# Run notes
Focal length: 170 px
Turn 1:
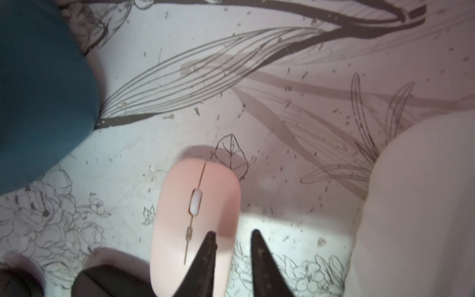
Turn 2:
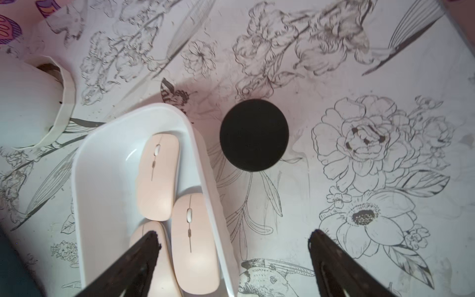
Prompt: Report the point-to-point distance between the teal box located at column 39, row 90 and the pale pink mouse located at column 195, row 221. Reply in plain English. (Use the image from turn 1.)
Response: Approximately 11.6 centimeters.

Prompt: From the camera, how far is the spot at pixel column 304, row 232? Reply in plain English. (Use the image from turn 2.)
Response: Somewhere near 19.8 centimeters.

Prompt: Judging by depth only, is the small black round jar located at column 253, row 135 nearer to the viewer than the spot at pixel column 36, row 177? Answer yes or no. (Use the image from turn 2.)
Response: yes

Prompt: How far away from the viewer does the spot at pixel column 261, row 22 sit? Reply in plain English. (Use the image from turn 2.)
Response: It's about 24.6 centimeters away.

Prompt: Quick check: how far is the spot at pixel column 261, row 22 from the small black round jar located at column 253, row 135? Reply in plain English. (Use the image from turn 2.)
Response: My estimate is 18.0 centimeters.

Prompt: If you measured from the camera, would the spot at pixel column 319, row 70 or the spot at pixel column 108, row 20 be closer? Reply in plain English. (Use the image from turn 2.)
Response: The spot at pixel column 319, row 70 is closer to the camera.

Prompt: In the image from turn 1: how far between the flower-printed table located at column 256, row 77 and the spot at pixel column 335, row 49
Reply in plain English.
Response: ~5.2 centimeters

